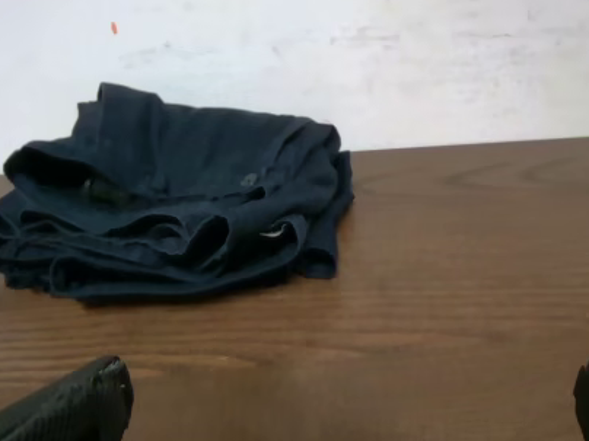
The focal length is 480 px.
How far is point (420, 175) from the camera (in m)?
0.559
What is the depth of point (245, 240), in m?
0.339
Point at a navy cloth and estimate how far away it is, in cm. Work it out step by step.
Pixel: (182, 211)
Opposite edges: (8, 176), (334, 233)
Size in the image = sqrt((334 - 8)**2 + (233 - 176)**2) = 331 px
Real size ~ 25.8 cm
Depth = focal length * real size / size in the image = 480 * 25.8 / 331 = 37.4 cm
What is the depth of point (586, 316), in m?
0.351
